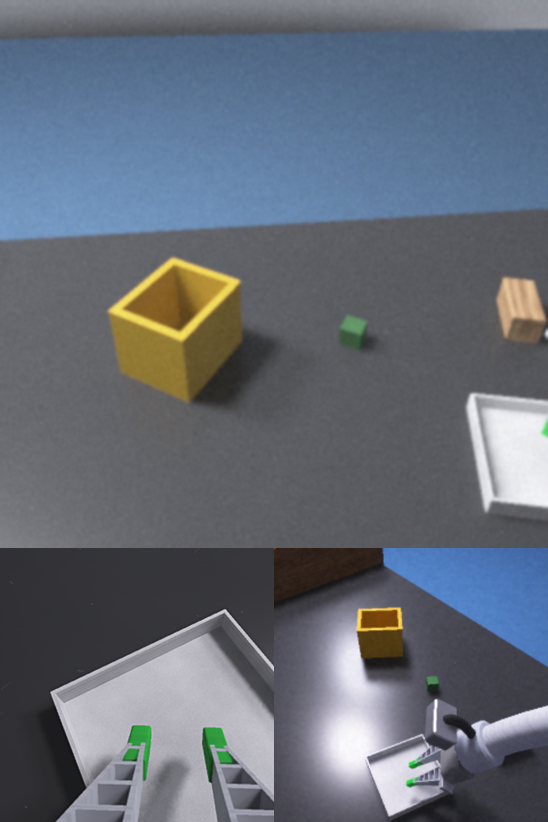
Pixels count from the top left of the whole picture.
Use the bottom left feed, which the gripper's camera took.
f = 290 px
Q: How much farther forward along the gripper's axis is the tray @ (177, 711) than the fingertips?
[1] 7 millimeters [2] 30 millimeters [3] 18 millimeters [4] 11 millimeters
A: [2]
